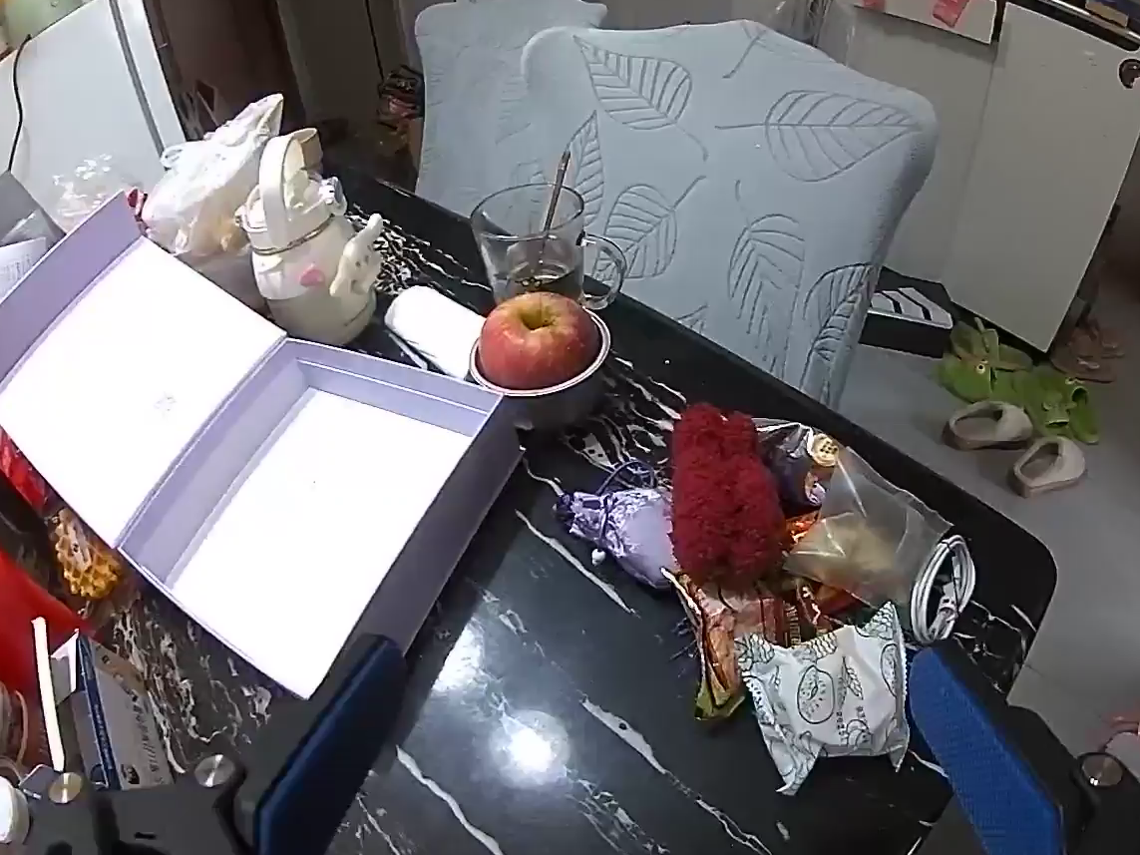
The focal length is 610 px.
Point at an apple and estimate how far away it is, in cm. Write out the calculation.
Location: (541, 337)
Edge pixels: (479, 340), (599, 340)
Apparent size = 599 - 479 = 120 px
Actual size: about 8.0 cm
Distance from the camera = focal length * actual size / apparent size = 610 * 8.0 / 120 = 40.7 cm
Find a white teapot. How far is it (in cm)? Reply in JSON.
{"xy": [318, 270], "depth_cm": 42.8}
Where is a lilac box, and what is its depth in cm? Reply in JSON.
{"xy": [291, 486], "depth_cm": 40.5}
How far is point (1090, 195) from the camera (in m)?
1.120
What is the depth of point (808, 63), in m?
0.480
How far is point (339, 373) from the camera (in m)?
0.438
